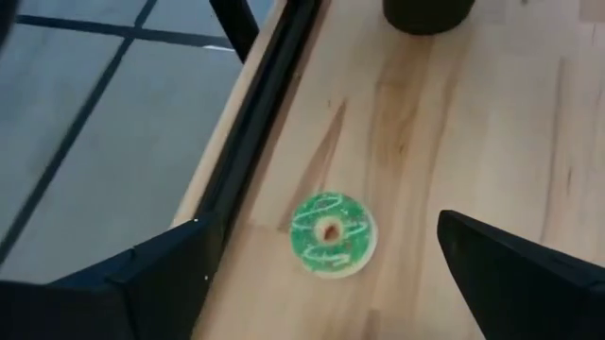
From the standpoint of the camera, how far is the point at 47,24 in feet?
5.11

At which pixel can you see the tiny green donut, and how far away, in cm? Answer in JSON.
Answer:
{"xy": [332, 234], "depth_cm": 15.8}

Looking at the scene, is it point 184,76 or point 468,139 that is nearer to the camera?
point 468,139

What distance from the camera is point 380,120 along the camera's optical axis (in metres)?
0.19

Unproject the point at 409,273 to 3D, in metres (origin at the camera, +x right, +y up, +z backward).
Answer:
(0.054, -0.051, -0.156)

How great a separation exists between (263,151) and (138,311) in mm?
142

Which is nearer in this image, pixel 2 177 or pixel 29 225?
pixel 29 225

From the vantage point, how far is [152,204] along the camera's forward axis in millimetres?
1068

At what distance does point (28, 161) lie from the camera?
1.26 m

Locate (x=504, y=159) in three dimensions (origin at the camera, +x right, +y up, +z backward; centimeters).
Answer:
(10.9, 0.8, -16.6)

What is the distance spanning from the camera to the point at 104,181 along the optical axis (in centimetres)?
114.3

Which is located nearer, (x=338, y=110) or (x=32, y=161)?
(x=338, y=110)

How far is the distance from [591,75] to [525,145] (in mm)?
58

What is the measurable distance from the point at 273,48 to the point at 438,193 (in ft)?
0.47

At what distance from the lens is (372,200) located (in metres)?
0.17

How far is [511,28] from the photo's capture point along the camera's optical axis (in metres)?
0.19

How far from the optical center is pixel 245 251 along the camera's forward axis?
179 mm
